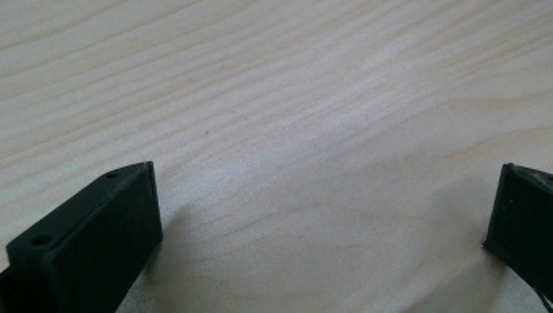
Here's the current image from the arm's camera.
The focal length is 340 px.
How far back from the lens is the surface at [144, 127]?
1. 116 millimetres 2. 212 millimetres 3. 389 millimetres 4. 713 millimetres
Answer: 1.
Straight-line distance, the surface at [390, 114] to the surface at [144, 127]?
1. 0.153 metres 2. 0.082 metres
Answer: 2.
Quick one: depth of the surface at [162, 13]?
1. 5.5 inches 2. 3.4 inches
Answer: 1.
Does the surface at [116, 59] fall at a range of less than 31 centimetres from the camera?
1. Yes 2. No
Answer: 1.
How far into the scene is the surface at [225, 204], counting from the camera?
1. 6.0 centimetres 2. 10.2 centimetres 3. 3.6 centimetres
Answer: 2.
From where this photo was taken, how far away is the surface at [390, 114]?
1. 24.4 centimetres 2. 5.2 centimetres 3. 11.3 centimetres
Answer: 3.
